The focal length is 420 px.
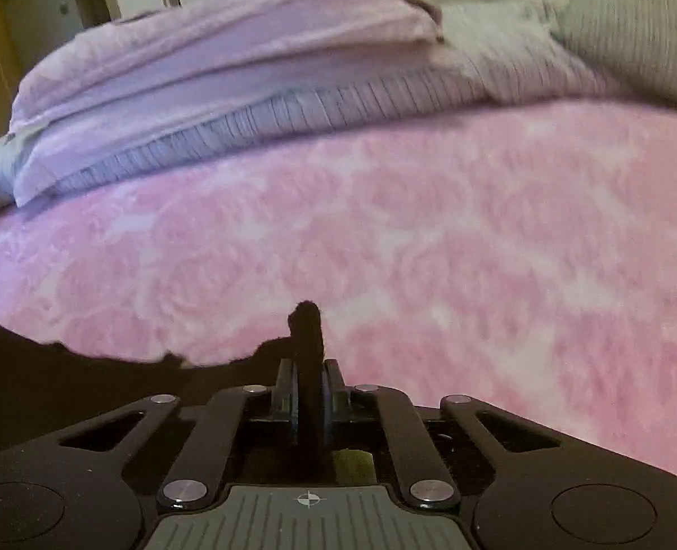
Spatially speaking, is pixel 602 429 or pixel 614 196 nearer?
pixel 602 429

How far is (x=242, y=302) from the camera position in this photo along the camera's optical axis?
325 mm

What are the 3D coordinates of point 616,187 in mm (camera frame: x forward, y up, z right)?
(363, 87, 287)

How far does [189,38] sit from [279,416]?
0.588 meters

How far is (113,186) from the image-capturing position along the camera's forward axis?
2.001 feet

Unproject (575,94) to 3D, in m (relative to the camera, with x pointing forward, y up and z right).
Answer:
(0.578, 0.292, 0.396)

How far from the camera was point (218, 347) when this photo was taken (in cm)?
28.8

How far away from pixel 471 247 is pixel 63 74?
660 millimetres

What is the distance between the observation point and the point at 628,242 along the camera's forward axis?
0.296 meters

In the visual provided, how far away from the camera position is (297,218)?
16.31 inches

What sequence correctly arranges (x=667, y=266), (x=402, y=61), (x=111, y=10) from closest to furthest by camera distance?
1. (x=667, y=266)
2. (x=402, y=61)
3. (x=111, y=10)

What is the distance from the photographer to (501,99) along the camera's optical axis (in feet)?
1.884

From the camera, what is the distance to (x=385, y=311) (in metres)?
0.290

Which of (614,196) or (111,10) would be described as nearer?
(614,196)

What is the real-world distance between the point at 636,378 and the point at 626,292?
3.09 inches

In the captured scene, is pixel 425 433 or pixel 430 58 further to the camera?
pixel 430 58

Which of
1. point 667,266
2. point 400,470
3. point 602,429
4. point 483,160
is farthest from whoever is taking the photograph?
point 483,160

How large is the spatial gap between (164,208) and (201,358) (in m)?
0.289

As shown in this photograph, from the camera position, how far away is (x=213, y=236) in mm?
419

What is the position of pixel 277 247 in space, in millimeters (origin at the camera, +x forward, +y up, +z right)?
(380, 25, -55)

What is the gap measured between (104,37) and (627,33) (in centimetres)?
83.7

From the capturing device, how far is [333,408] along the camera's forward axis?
9.8 centimetres

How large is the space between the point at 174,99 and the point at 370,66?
0.288 metres
